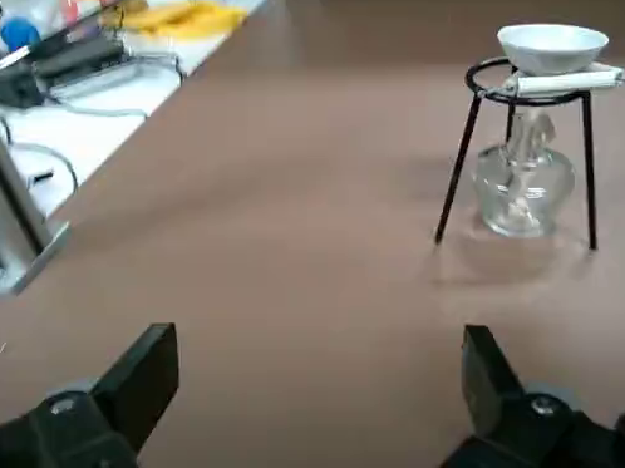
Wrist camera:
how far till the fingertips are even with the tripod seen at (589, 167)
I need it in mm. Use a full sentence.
The forward offset of the tripod seen at (589, 167) from the gripper's fingertips along the gripper's pointing direction is 209 millimetres.
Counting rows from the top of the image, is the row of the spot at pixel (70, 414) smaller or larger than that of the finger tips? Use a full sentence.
The row number is larger for the spot at pixel (70, 414).
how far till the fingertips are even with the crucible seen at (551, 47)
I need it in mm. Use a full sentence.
The forward offset of the crucible seen at (551, 47) from the gripper's fingertips along the gripper's pointing direction is 158 millimetres.
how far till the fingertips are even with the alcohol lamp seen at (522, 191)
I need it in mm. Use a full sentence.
The forward offset of the alcohol lamp seen at (522, 191) from the gripper's fingertips along the gripper's pointing direction is 226 millimetres.
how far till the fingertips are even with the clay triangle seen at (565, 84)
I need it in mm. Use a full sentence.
The forward offset of the clay triangle seen at (565, 84) from the gripper's fingertips along the gripper's pointing direction is 156 millimetres.
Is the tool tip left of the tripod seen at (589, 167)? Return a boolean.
true
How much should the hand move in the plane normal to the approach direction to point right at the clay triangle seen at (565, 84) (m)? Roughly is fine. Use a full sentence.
The in-plane displacement from the gripper axis to the clay triangle seen at (565, 84) amounts to 0.14 metres to the right and 0.09 metres up.
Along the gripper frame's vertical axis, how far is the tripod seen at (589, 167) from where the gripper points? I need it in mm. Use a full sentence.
The gripper's vertical error to the tripod seen at (589, 167), expressed in its own frame, is 29 millimetres up.
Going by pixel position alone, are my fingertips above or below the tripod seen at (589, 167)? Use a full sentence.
The fingertips appear below the tripod seen at (589, 167) in the camera image.
